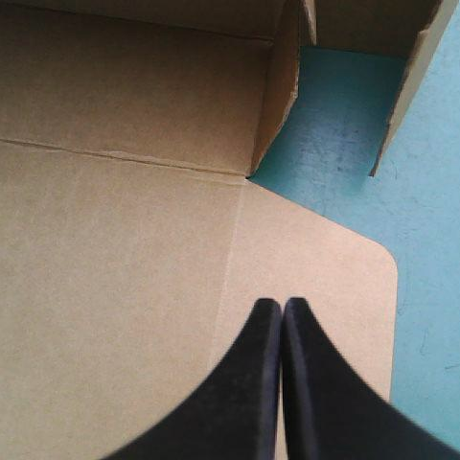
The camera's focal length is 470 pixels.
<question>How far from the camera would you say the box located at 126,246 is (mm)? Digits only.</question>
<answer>275</answer>
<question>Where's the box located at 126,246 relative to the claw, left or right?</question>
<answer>left</answer>
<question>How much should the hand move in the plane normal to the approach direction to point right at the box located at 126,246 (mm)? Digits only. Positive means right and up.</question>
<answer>-87, -45</answer>
